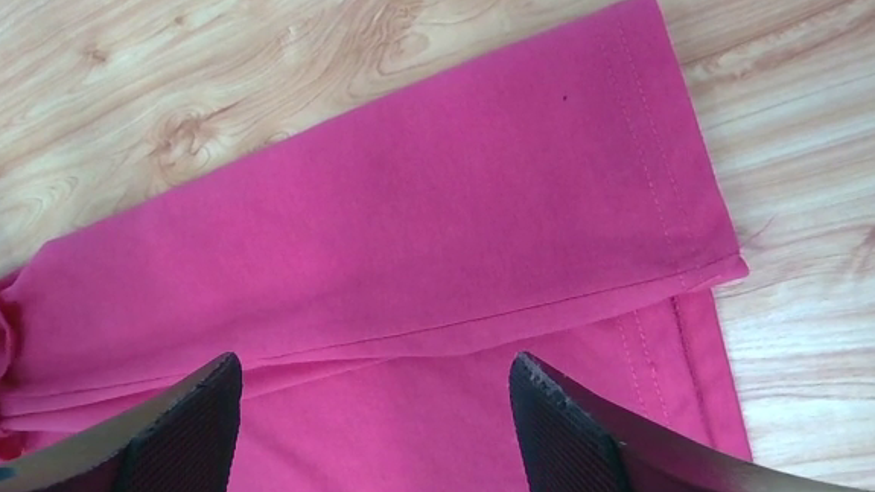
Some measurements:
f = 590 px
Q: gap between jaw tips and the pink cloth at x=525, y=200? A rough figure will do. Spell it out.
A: eleven centimetres
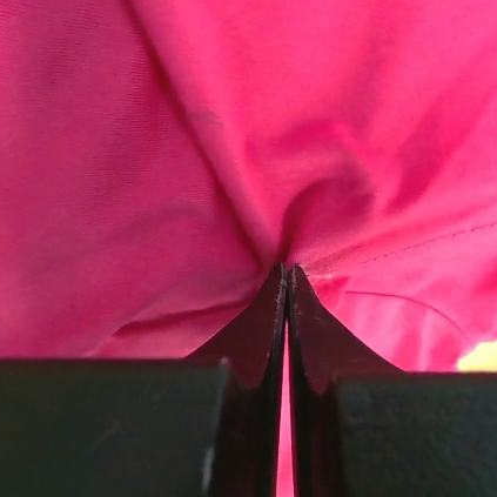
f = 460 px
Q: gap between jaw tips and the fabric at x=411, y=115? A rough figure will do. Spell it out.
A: six centimetres
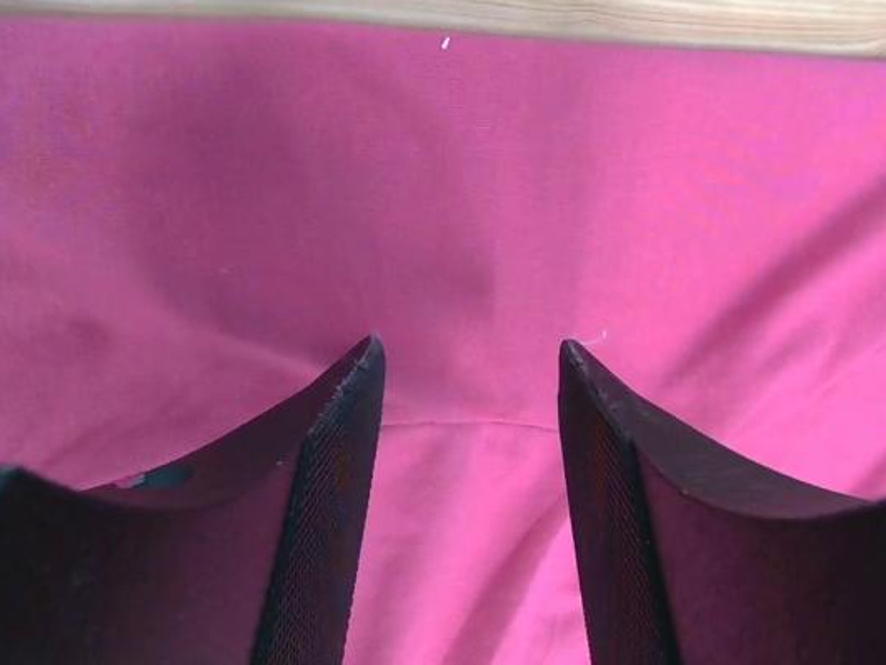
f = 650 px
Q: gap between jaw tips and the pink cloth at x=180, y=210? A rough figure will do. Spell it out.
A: seven centimetres
